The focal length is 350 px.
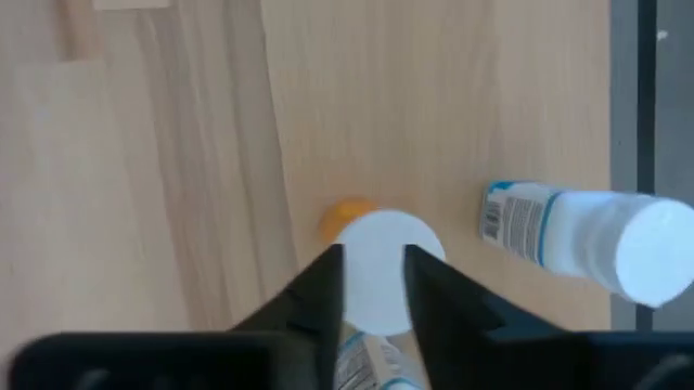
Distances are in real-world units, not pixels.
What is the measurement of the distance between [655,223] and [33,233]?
304mm

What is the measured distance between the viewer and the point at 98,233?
0.213m

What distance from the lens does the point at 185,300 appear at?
22.7 cm

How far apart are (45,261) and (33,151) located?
0.217 feet

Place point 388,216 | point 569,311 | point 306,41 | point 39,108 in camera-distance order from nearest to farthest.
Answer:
point 388,216
point 306,41
point 39,108
point 569,311

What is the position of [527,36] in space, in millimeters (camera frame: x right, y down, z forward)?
(100, -89, 191)

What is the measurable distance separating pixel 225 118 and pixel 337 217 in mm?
98

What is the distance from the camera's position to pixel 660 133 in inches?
43.80

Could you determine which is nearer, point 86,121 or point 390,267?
point 390,267

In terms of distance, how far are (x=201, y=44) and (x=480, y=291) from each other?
0.684 ft

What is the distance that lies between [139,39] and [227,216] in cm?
11.5

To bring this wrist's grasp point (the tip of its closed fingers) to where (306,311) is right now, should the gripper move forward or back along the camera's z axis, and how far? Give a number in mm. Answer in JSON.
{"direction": "back", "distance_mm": 45}

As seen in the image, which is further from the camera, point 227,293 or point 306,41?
point 227,293

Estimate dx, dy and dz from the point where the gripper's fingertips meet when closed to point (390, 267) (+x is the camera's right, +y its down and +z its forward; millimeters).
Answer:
(6, 6, 15)

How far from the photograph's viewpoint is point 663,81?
1088 mm

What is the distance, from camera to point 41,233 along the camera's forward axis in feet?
0.681

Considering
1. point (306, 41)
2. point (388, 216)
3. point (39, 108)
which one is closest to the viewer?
point (388, 216)

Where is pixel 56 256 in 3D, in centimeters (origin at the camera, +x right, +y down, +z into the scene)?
(-17.5, 3.5, 21.1)

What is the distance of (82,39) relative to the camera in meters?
0.198

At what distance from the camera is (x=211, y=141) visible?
0.709 feet

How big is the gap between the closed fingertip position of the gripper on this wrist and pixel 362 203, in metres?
0.079

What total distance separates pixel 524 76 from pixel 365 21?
93mm

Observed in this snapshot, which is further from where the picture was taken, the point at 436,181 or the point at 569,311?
the point at 569,311

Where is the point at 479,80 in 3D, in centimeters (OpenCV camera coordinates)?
(7.3, -6.4, 19.1)

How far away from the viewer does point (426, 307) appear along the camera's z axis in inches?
3.32

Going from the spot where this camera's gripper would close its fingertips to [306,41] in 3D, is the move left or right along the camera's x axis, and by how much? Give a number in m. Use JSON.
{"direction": "left", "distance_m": 0.030}

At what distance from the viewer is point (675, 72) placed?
108.9cm
